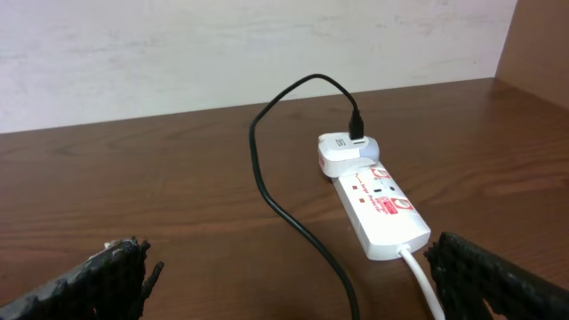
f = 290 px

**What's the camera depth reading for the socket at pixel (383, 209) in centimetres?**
approximately 28.6 cm

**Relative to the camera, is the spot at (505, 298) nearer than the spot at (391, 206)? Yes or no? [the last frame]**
yes

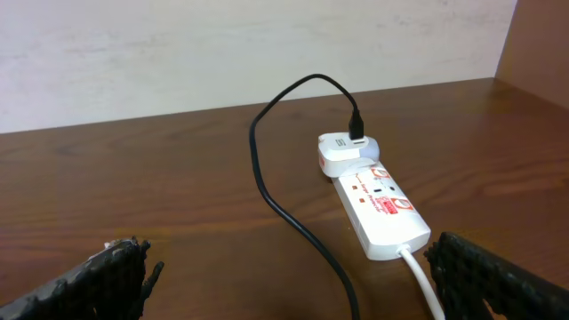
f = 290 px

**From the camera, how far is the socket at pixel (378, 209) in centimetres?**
approximately 28.7 cm

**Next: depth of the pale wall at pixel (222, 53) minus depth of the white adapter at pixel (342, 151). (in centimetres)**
approximately 22.1 cm

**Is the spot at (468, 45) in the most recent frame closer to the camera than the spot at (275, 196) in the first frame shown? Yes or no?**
no

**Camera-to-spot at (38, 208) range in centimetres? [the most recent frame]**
approximately 37.1 cm

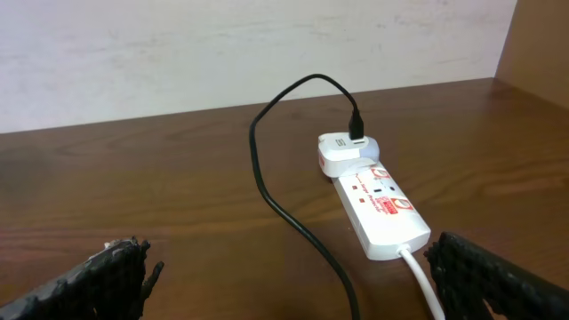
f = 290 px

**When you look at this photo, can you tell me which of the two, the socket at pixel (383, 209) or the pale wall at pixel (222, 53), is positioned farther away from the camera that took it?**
the pale wall

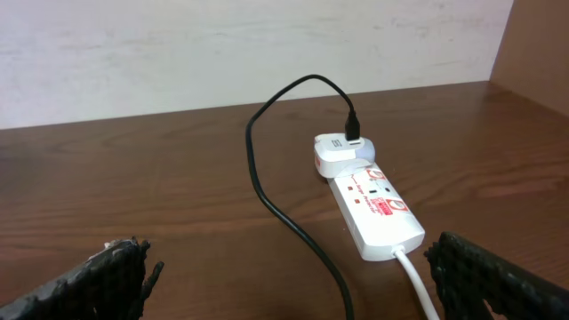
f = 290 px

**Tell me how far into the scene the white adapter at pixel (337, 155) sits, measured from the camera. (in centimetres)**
approximately 32.9 cm

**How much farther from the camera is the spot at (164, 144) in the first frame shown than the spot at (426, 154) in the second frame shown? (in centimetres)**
8.1 cm

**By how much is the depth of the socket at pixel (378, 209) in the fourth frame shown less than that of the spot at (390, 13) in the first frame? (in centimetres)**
25.7 cm

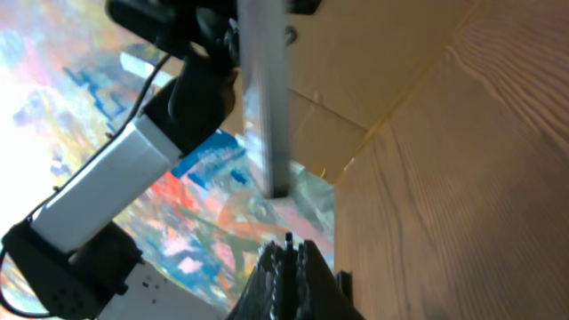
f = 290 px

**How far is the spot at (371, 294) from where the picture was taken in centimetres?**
approximately 47.6 cm

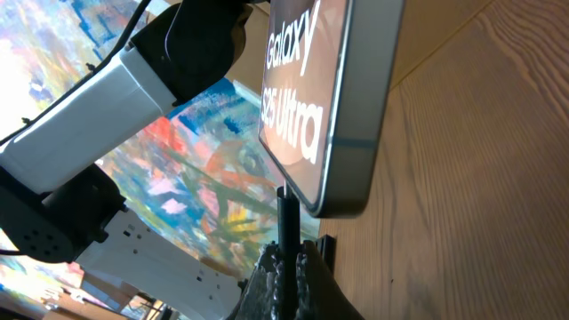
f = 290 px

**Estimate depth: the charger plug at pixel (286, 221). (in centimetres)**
approximately 9.0 cm

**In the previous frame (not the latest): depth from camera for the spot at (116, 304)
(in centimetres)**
approximately 32.8 cm

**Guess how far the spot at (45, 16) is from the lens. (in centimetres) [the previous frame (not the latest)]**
approximately 76.5 cm

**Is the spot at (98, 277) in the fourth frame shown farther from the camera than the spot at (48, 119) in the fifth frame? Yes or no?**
no

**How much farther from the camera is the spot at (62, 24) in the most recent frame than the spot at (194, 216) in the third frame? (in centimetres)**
47.0 cm

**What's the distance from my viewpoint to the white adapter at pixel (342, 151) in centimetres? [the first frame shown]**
approximately 32.9 cm

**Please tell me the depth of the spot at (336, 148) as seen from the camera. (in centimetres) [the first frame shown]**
approximately 33.2 cm

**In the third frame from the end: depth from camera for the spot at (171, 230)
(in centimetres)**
approximately 31.5 cm

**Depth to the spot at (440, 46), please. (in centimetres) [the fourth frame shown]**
approximately 59.6 cm

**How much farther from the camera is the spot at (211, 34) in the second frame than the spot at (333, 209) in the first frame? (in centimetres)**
20.5 cm

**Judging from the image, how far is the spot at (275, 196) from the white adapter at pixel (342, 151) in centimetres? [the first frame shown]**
approximately 9.7 cm

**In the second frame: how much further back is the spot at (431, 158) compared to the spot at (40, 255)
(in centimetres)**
approximately 8.9 cm

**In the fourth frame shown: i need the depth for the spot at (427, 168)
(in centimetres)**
approximately 38.1 cm

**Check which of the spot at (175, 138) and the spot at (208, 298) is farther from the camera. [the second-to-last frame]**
the spot at (208, 298)

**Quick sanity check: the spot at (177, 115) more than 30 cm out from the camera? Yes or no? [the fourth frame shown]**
yes

